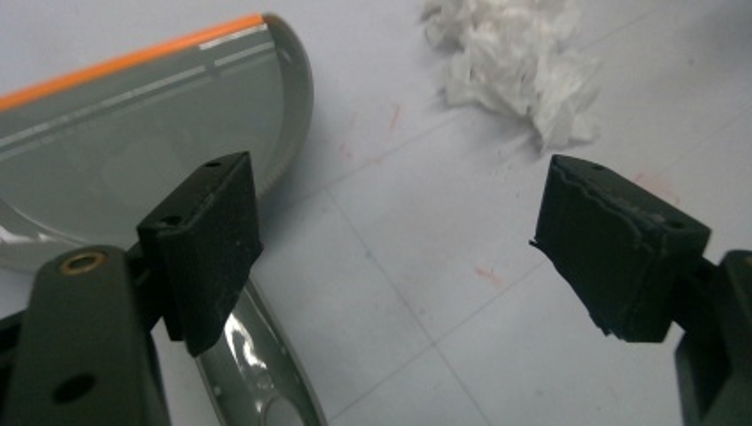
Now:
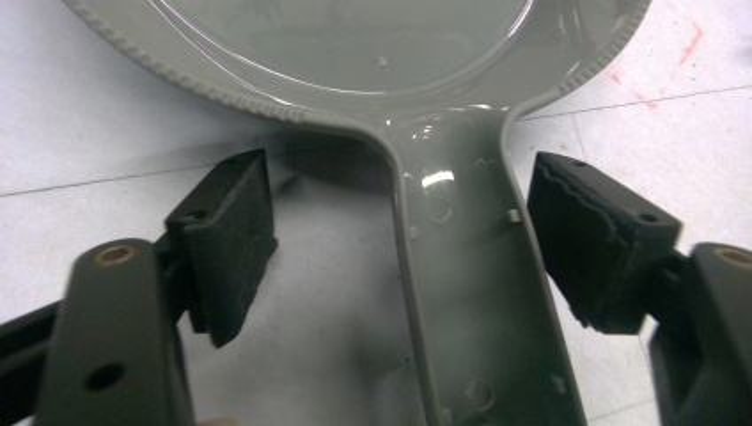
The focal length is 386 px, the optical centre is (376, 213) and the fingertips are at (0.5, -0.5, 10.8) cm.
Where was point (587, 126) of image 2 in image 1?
[338, 192]
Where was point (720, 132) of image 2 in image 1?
[430, 160]
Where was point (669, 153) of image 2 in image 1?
[399, 186]
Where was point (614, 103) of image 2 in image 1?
[352, 170]
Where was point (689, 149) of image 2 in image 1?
[411, 179]
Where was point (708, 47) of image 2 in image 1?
[406, 113]
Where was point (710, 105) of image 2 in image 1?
[417, 146]
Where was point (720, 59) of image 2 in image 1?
[416, 117]
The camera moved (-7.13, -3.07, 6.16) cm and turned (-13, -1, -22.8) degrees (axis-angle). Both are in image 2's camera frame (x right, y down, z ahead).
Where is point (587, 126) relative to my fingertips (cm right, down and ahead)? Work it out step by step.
Match in image 1: (338, 192)
Lens distortion: small
With the camera's turn undone = (338, 192) rotated by (13, 1, 22.8) degrees = (372, 91)
Disparity in x = 372 - 587 = -215 px
Pixels from centre = 372 - 376 = -4 px
Depth = (focal length × move right - pixels from centre × move ahead) / disparity = (386 × (-7.13) - (-4) × 6.16) / (-215) = (-2752.18 - (-24.64)) / (-215) = -2727.54 / (-215) = 12.7 cm
Right of the camera = (x - centre x) × depth / focal length = (587 - 376) × 12.7 / 386 = 6.9 cm
Down from the camera = (y - centre y) × depth / focal length = (126 - 213) × 12.7 / 386 = -2.9 cm
From the fingertips = (right, down, depth) - fingertips = (6.9, -2.9, 12.7) - (0.5, -0.5, 10.8) = (6.4, -2.4, 1.9) cm
Between the fingers? no
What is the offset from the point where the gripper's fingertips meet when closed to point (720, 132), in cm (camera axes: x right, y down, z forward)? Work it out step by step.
Match in image 1: (430, 160)
Lens distortion: small
With the camera's turn undone = (430, 160) rotated by (13, 1, 22.8) degrees = (475, 97)
Disparity in x = 475 - 720 = -245 px
Pixels from centre = 475 - 376 = 99 px
Depth = (focal length × move right - pixels from centre × move ahead) / disparity = (386 × (-7.13) - 99 × 6.16) / (-245) = (-2752.18 - 609.84) / (-245) = -3362.02 / (-245) = 13.7 cm
Right of the camera ≈ 12.4 cm
Down from the camera ≈ -2.9 cm
From the fingertips = (right, down, depth) - fingertips = (12.4, -2.9, 13.7) - (0.5, -0.5, 10.8) = (11.9, -2.4, 2.9) cm
Between the fingers? no
